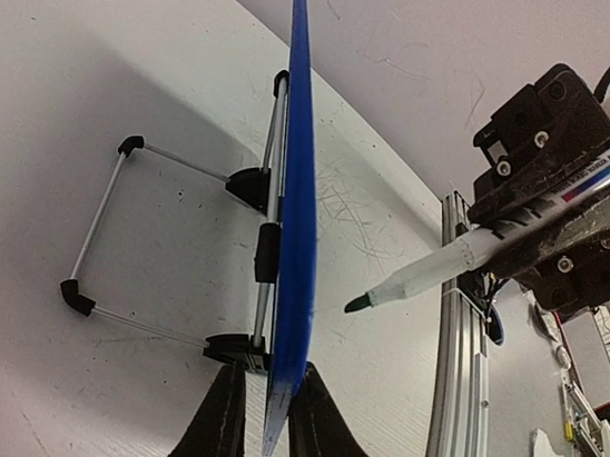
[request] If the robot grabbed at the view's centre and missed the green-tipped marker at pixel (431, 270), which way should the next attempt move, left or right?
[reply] Right.
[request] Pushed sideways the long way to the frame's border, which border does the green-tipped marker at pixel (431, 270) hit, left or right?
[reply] Left.
